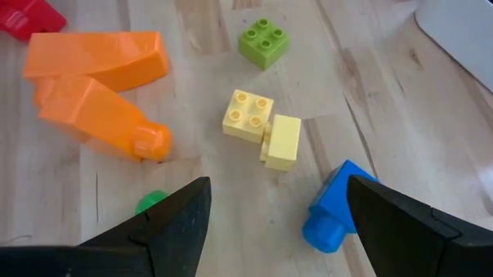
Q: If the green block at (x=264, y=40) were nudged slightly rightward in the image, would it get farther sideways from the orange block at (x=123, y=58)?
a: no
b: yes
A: b
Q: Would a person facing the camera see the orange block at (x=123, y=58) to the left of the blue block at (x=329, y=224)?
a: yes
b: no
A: b
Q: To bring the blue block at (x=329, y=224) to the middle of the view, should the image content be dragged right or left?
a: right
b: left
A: b
